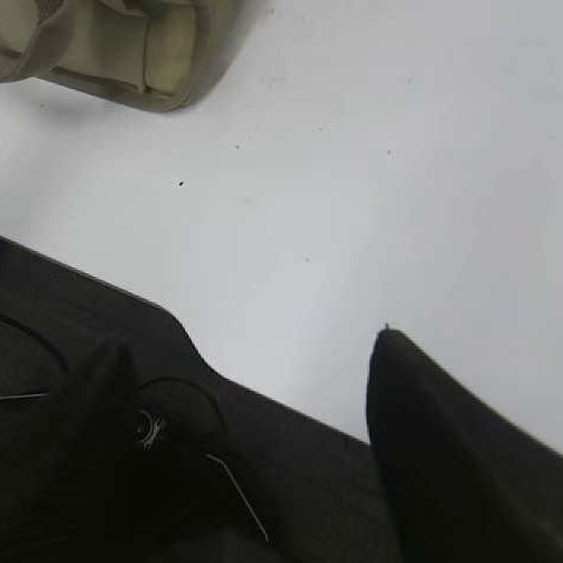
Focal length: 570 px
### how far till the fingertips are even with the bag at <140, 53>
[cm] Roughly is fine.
30 cm forward.

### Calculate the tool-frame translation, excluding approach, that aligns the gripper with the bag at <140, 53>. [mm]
Shift 68 mm to the left and 40 mm up.

